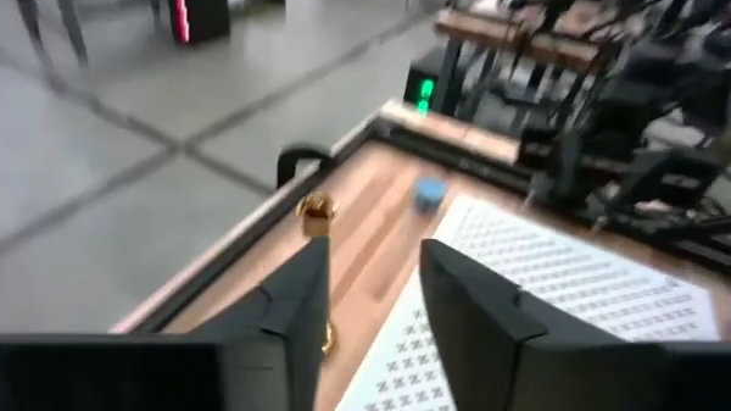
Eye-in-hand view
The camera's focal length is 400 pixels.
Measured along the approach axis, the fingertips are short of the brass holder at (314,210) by 22 cm.
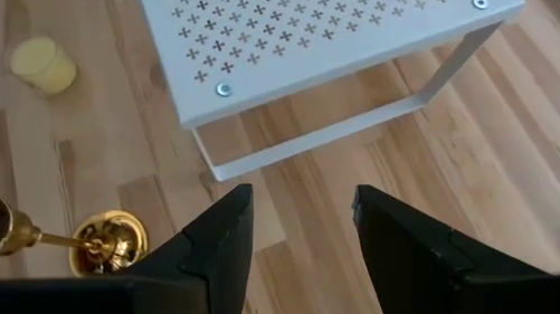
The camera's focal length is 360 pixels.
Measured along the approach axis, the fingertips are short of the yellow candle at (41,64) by 25 cm.
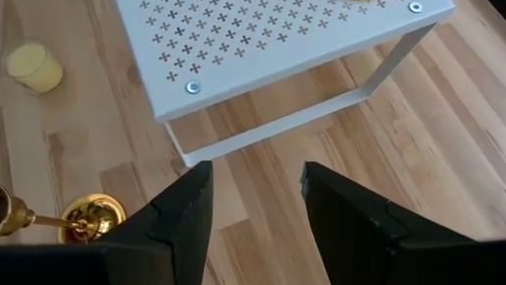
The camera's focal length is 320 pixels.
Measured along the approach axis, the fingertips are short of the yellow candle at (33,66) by 25 cm.
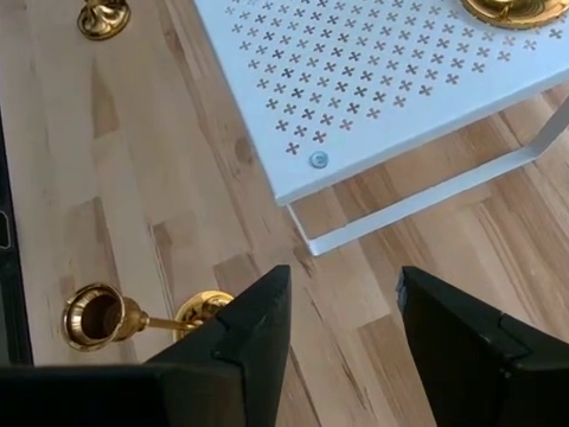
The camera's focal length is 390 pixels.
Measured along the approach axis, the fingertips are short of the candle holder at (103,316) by 7 cm.
